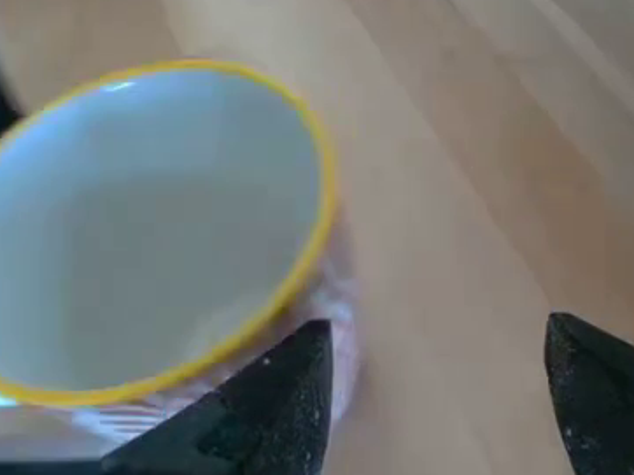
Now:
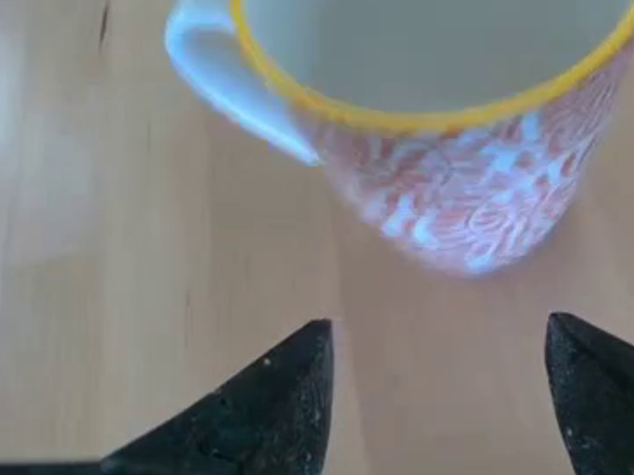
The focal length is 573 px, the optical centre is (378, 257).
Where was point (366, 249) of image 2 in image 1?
hidden
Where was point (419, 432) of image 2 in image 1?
out of view
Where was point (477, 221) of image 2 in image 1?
hidden
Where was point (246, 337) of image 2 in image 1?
out of view
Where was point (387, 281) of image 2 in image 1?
hidden
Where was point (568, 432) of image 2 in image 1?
on the gripper
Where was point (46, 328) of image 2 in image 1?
out of view
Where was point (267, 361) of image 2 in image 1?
on the gripper
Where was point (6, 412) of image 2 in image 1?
out of view
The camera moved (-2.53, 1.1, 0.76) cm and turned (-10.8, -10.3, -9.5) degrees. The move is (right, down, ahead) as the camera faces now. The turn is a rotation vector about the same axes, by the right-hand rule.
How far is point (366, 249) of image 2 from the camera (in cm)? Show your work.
Match in image 1: hidden, so can't triangulate
Depth ≈ 20.6 cm
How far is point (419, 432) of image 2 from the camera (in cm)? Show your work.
Match in image 1: out of view, so can't triangulate
Depth ≈ 17.9 cm
